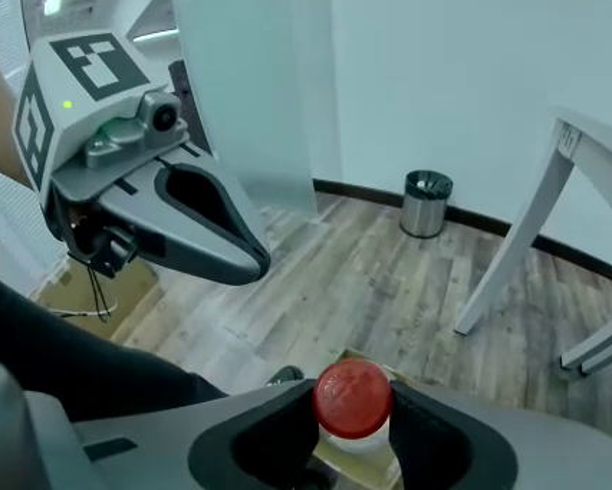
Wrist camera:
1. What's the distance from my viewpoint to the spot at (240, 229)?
14.2 cm
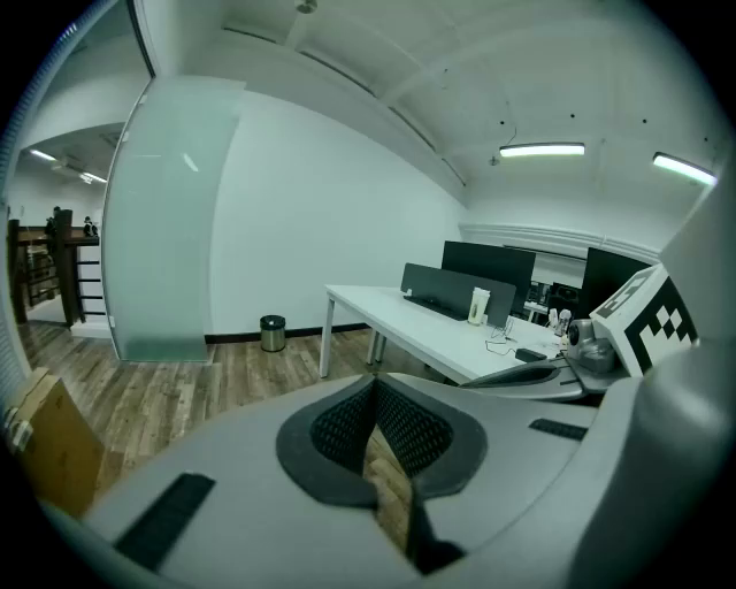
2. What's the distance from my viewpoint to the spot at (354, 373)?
143.8 cm
